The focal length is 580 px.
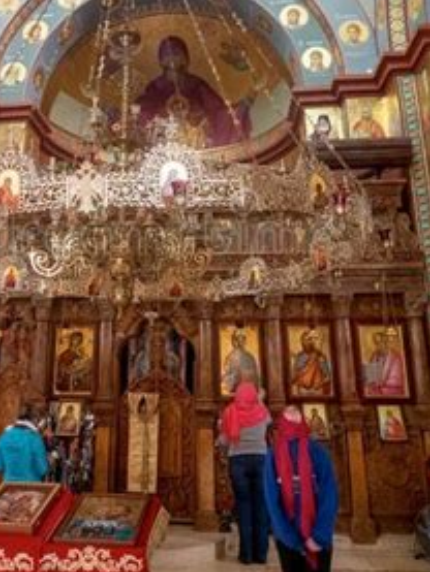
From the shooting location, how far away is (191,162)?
5.20m

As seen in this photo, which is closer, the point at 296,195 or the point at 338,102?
the point at 296,195

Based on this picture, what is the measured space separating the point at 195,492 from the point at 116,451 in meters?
1.32

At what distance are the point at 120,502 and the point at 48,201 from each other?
2.99 metres

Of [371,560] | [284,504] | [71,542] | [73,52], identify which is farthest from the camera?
[73,52]

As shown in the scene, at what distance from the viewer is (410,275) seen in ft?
28.9

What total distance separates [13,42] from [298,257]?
7.59 metres

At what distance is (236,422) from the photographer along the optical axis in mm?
6413

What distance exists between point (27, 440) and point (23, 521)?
8.33ft

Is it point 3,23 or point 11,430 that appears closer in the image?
point 11,430

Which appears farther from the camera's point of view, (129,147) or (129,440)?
(129,440)

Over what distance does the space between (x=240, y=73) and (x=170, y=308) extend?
21.5 ft

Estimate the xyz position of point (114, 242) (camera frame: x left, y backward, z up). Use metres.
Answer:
(0.89, -5.00, 0.40)

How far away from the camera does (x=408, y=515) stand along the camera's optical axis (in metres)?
8.20

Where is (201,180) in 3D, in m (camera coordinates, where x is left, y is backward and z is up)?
(0.14, -5.29, 0.99)

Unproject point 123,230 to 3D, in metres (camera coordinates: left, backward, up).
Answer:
(0.81, -4.98, 0.50)

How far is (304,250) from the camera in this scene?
6153mm

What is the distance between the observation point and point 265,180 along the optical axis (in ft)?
17.8

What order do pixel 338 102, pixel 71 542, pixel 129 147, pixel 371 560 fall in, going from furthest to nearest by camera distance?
pixel 338 102, pixel 371 560, pixel 129 147, pixel 71 542

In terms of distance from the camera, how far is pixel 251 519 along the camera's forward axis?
21.3 ft

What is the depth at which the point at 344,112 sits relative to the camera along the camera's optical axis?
9.53 m

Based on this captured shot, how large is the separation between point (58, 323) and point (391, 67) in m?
6.59

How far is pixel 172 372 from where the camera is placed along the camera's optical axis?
9.12 m
